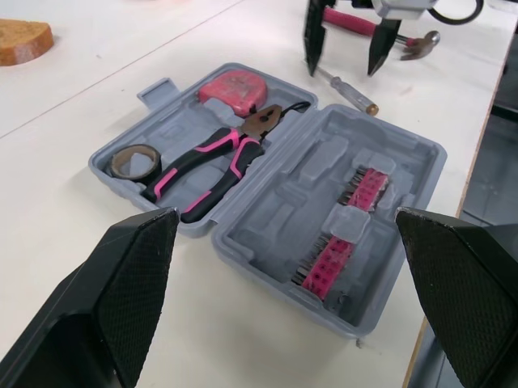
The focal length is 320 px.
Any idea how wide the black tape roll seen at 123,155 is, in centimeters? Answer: My estimate is 4.4 cm.
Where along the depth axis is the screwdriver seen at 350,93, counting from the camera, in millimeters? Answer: Its depth is about 353 mm.
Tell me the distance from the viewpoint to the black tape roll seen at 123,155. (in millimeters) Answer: That's 275 mm.
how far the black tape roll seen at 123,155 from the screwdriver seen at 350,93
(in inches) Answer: 9.6 in
